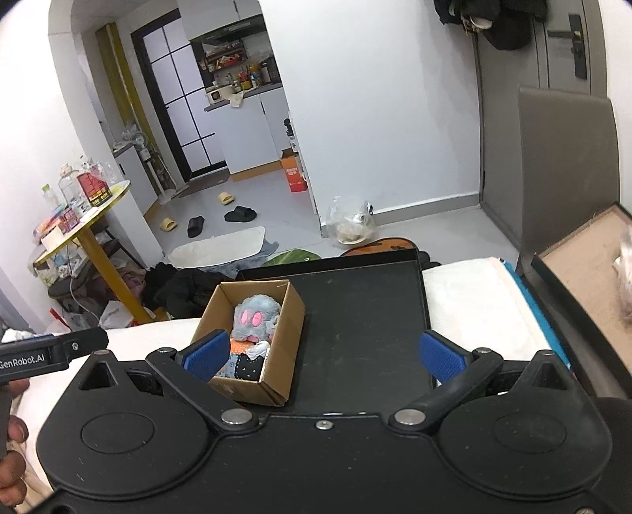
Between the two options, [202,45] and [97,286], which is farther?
[202,45]

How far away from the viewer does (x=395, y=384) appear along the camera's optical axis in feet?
1.319

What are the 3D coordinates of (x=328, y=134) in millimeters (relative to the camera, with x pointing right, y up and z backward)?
(15, 564, -1222)

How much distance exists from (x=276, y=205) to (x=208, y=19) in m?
1.738

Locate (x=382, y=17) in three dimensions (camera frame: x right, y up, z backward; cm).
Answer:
(23.4, 99.3, -88.0)

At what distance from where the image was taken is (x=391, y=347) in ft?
1.491

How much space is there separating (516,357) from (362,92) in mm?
1148

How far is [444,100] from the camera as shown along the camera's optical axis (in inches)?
44.03

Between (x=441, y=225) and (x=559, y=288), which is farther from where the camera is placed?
(x=441, y=225)

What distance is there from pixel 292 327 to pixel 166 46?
309.3cm

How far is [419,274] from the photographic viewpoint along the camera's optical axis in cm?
54.8

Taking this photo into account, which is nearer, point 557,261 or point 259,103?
point 557,261

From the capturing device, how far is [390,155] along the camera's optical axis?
4.261ft

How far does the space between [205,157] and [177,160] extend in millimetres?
326

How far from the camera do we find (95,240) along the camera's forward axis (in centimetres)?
92.7

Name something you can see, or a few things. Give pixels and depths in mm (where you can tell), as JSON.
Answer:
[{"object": "cardboard box", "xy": [286, 328], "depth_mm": 448}, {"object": "black tray", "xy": [367, 312], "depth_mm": 520}, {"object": "open box", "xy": [589, 257]}, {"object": "grey chair", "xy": [565, 174], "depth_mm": 448}]

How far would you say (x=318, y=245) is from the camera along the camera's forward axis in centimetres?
150.8

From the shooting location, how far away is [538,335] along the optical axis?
36.7 centimetres
